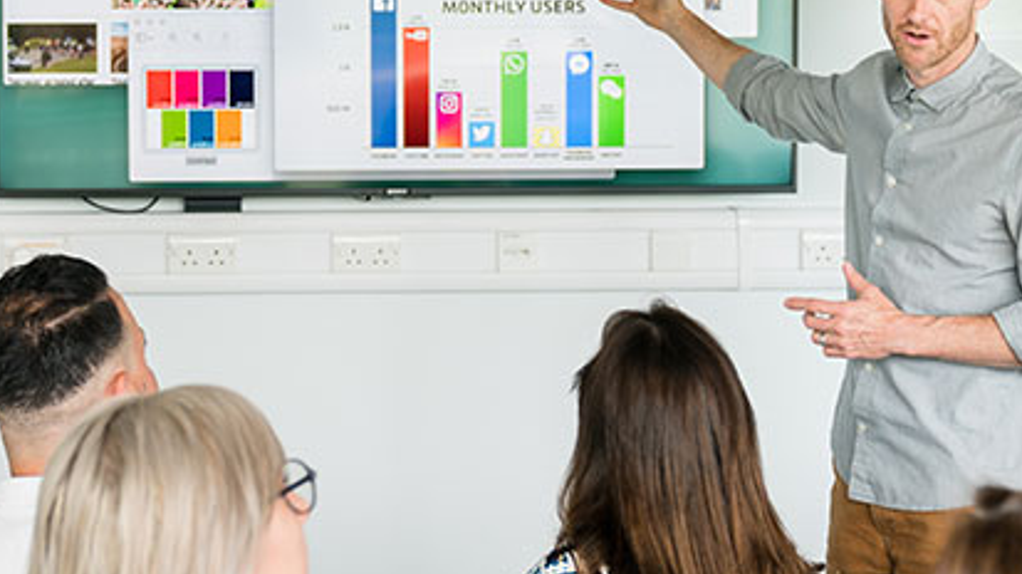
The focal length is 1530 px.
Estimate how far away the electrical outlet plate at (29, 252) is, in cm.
311.1
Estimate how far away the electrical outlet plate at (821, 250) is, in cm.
316.8
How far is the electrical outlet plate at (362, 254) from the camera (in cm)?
314.1
